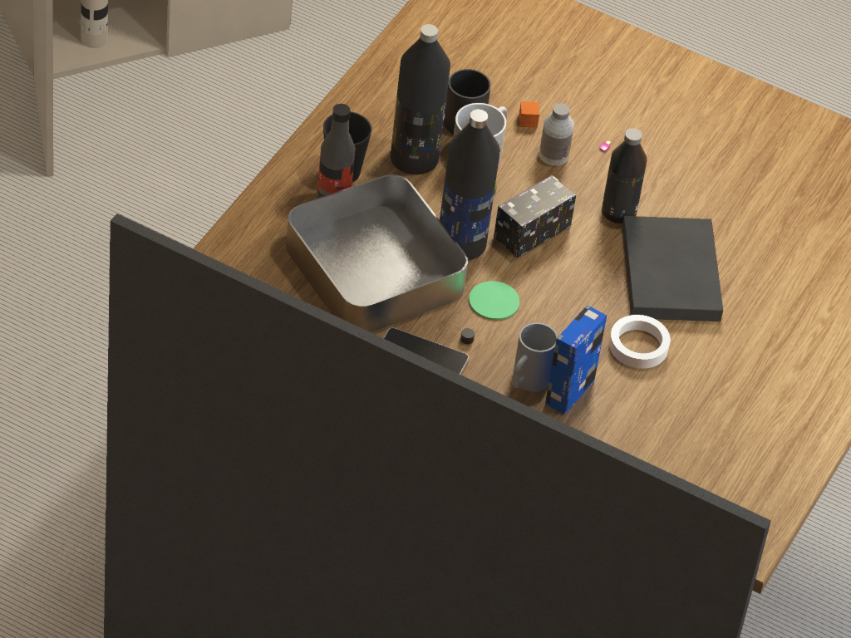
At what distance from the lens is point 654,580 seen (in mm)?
4938

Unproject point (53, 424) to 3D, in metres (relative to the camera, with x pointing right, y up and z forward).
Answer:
(-0.753, -0.214, 6.282)

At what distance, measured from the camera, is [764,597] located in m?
6.140

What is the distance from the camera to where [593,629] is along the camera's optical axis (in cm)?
510.0

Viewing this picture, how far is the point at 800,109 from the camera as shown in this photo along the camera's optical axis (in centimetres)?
577.8

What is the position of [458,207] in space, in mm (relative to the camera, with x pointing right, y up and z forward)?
(57, 193, 5349)

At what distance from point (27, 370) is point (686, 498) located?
79.61 inches

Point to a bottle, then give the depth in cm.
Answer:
(420, 105), 544.7 cm

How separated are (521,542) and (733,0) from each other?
2.610m

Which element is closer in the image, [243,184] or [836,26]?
[243,184]

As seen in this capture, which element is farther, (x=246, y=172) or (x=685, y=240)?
(x=246, y=172)

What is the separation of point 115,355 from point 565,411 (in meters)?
0.769

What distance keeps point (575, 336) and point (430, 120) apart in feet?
1.896

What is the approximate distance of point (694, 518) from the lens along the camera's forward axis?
479.2cm

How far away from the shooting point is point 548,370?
17.128ft

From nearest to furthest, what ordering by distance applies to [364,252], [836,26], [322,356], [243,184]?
[322,356], [364,252], [243,184], [836,26]

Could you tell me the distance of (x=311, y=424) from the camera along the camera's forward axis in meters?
5.125

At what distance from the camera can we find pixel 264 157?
6849 mm
